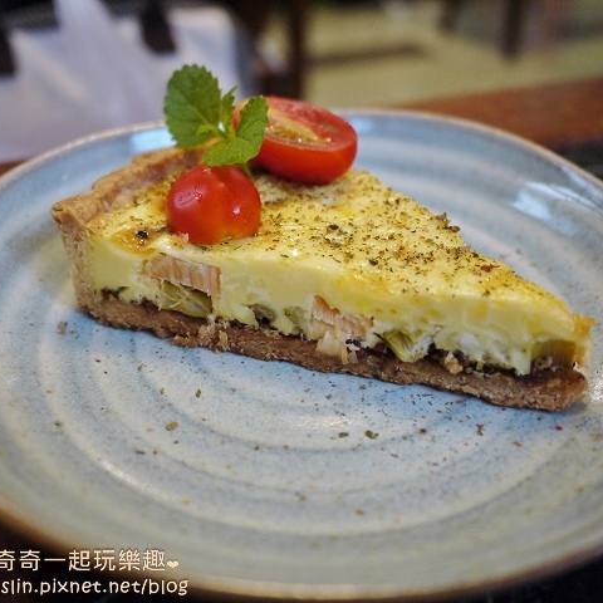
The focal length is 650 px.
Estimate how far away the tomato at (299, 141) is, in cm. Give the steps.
Endpoints: (264, 135), (357, 152)
Actual span ≈ 2.6 cm
Span in pixels = √((357 - 264)² + (152 - 135)²) = 95 px
Depth = focal length × actual span / span in pixels = 650 × 2.6 / 95 = 17.8 cm
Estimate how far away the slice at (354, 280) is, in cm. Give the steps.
Endpoints: (54, 218), (593, 321)
Actual span ≈ 14.3 cm
Span in pixels = √((593 - 54)² + (321 - 218)²) = 549 px
Depth = focal length × actual span / span in pixels = 650 × 14.3 / 549 = 16.9 cm
